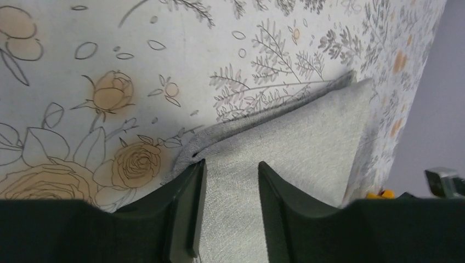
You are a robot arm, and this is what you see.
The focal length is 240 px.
the cloth @ <305, 142> along-axis offset from fingertips = 65 mm
the cloth @ <305, 142> side-to-side offset from the gripper axis = 75 mm right
